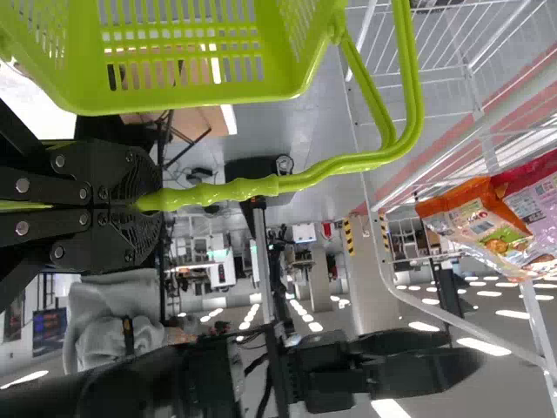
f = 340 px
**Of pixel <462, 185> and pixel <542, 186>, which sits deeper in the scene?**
Pixel <462, 185>

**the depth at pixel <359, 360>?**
28.9 centimetres

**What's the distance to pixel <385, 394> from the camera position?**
25.7 centimetres

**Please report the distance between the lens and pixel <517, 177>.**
43.8 centimetres

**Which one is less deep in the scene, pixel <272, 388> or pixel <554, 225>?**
Pixel <272, 388>

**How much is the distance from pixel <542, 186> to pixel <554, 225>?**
4.9 centimetres

